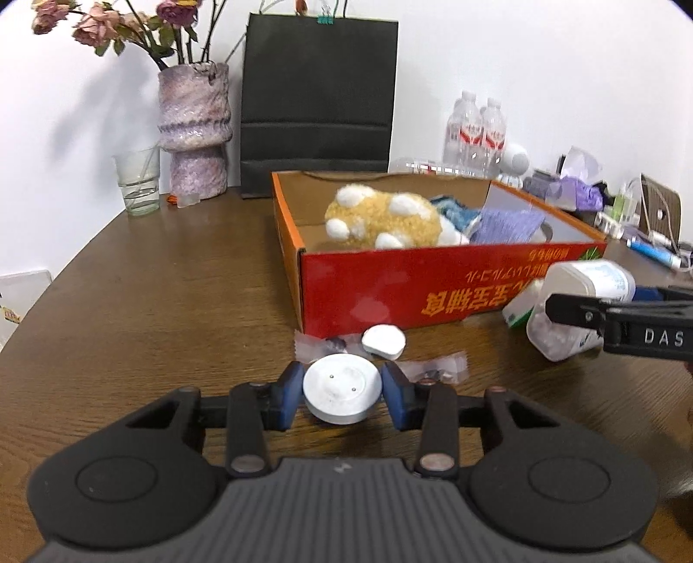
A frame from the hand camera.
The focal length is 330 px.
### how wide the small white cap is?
0.029 m

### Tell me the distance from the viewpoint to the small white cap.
0.215 m

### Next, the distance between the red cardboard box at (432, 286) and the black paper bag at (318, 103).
0.409 m

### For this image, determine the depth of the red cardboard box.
0.223 m

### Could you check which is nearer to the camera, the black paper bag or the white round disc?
The white round disc

